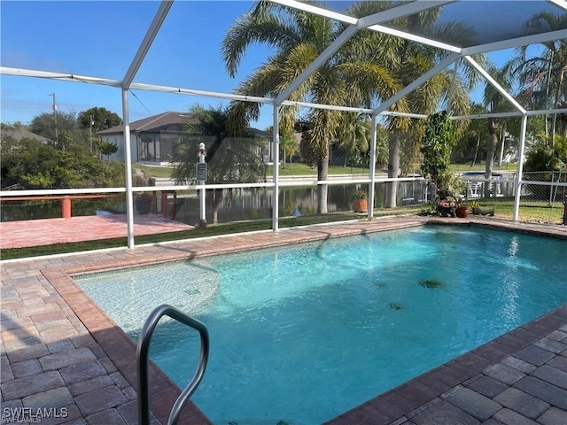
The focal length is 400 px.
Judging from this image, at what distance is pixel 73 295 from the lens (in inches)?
187

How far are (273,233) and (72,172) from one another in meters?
4.07

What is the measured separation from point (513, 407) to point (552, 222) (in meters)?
10.0

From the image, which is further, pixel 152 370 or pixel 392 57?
pixel 392 57

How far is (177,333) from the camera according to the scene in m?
4.50

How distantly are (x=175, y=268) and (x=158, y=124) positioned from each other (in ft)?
9.50

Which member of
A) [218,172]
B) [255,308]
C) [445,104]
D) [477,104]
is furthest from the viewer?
[477,104]

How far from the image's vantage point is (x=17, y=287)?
4906mm

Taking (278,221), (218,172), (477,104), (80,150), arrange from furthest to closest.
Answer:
1. (477,104)
2. (278,221)
3. (218,172)
4. (80,150)

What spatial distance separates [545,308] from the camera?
542cm

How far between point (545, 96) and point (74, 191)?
702 inches

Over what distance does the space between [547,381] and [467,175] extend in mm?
12243

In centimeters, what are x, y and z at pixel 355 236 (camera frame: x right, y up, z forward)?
(166, -56, 911)

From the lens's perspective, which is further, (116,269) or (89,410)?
(116,269)

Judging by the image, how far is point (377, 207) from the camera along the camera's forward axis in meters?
14.1

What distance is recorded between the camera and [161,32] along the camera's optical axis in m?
6.35

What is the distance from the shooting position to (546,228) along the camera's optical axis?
31.6 ft

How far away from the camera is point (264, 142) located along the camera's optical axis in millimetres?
9258

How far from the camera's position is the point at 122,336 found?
146 inches

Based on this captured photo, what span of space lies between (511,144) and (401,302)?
39.4 m

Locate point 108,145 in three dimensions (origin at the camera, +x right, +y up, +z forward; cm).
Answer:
(-303, 116, 685)

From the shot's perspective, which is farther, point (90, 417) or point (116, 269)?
point (116, 269)

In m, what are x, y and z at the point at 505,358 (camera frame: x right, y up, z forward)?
(1.91, -1.25, 3.41)
